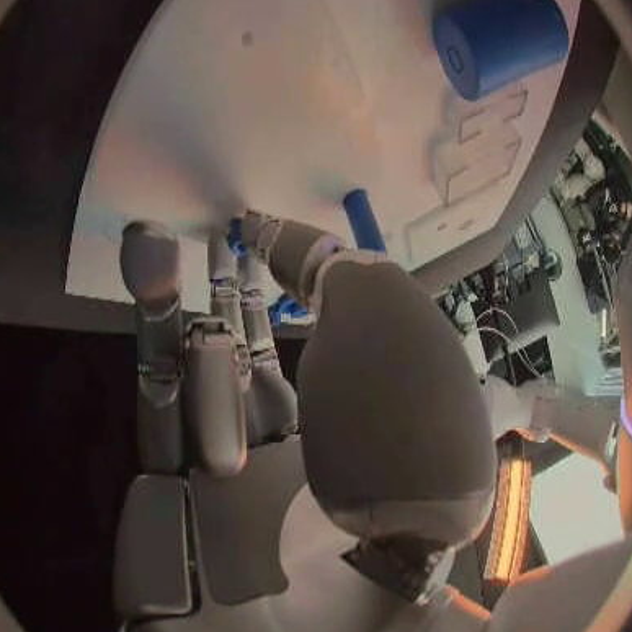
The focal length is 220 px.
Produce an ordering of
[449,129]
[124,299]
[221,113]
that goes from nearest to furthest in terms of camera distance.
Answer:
1. [221,113]
2. [449,129]
3. [124,299]

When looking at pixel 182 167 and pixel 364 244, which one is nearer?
pixel 182 167

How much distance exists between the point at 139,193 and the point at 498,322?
3.475ft

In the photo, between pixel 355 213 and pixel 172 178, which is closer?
pixel 172 178

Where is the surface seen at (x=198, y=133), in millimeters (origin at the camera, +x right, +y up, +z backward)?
(-50, 63, -73)

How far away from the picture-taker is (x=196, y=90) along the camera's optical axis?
0.193 feet

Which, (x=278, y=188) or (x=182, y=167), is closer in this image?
(x=182, y=167)

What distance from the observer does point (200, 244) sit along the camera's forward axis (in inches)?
5.21

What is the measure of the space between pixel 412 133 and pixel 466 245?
0.318m

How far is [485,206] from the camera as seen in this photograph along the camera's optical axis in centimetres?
21.5

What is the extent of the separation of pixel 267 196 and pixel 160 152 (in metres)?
0.063

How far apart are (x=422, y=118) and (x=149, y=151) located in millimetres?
143

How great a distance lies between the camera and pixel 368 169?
0.423 feet

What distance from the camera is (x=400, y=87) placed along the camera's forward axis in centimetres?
8.3

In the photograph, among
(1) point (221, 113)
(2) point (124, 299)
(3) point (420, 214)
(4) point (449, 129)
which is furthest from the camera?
(3) point (420, 214)

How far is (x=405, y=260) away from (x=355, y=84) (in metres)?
0.238

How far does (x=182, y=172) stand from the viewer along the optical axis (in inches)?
3.34

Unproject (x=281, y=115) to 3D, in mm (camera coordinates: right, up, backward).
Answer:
(-14, 72, -82)

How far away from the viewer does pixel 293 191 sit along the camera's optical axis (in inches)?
4.96

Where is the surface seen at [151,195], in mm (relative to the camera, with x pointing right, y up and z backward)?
(-83, 49, -86)

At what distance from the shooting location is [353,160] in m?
0.120

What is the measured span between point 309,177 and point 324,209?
0.032 m

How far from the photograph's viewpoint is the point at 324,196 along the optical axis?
0.457 ft
